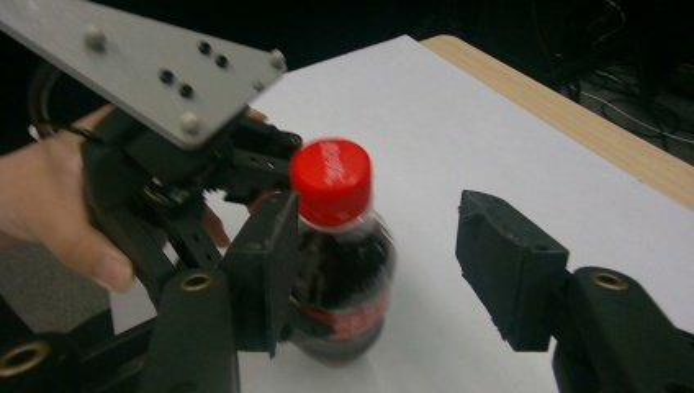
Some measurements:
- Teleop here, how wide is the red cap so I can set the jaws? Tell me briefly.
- For the red cap, the width is 0.030 metres.
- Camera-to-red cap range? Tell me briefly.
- The depth of the red cap is 0.126 metres.
